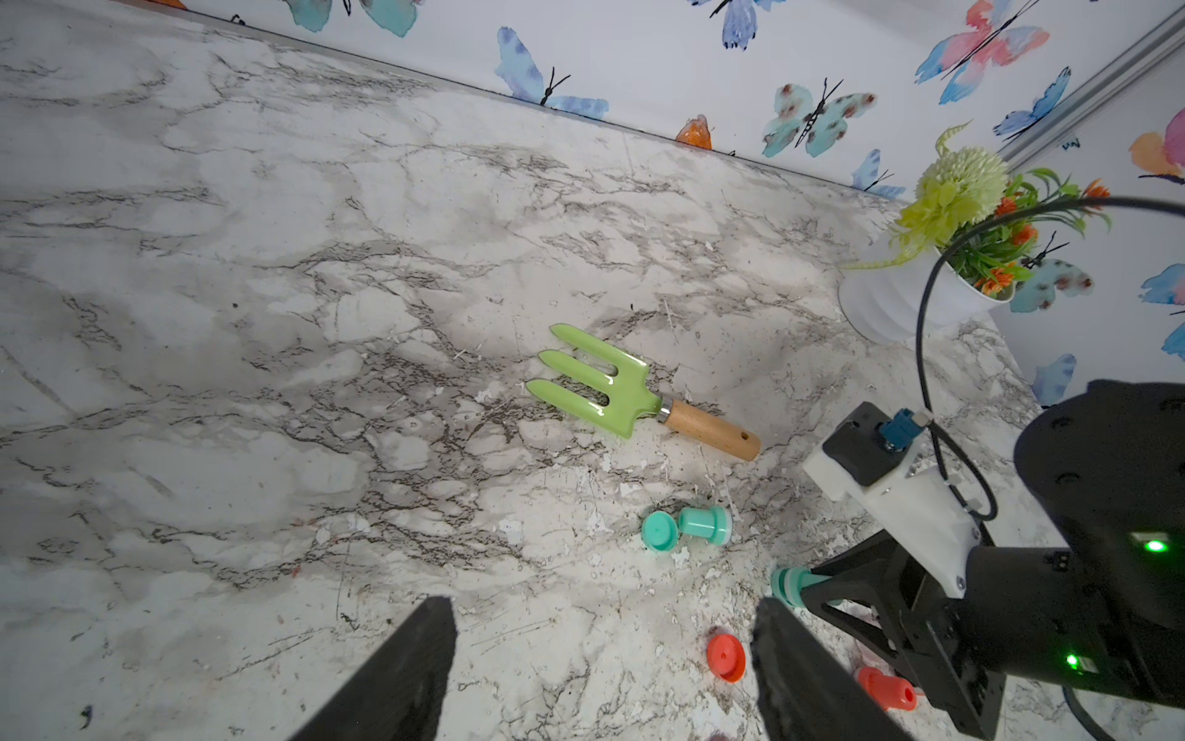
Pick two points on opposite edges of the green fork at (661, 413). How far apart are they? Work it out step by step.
Real span: about 18.9 cm
Edge pixels: (539, 354), (753, 458)
Span in the image = sqrt((753 - 539)^2 + (458 - 354)^2) = 238 px
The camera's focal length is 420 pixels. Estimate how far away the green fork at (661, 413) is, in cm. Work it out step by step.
Depth = focal length * real span / span in the image = 420 * 18.9 / 238 = 33.4 cm
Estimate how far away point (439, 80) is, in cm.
41.0
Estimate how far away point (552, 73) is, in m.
0.443
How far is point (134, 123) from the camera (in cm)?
28.7
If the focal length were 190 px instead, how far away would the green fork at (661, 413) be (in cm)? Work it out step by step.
Depth = focal length * real span / span in the image = 190 * 18.9 / 238 = 15.1 cm
